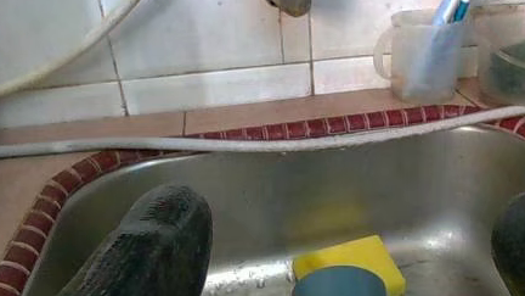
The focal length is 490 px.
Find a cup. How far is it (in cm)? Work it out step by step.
Position in the image: (424, 48)
Edges: (410, 100), (423, 10)
Size in pixels = √((423 - 410)² + (100 - 10)²) = 91 px
Real size ≈ 8.8 cm
Depth = focal length × real size / size in pixels = 490 × 8.8 / 91 = 47.4 cm
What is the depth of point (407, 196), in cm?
48.7
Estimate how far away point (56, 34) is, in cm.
43.4
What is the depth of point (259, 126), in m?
0.45
